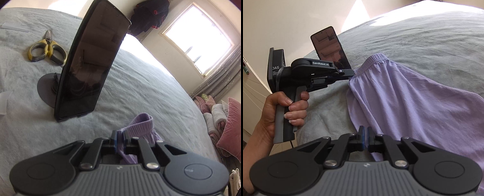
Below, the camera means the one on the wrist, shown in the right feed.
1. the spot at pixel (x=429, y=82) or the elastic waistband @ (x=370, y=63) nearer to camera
The spot at pixel (x=429, y=82).
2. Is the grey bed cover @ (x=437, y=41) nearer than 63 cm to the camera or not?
Yes.
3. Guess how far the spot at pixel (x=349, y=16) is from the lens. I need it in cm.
Around 131.0 cm.
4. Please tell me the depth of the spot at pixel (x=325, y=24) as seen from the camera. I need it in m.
Around 1.225 m.
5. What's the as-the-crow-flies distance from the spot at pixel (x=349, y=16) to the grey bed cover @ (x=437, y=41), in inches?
Around 56.4 in.
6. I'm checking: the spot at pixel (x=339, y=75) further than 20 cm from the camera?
Yes.
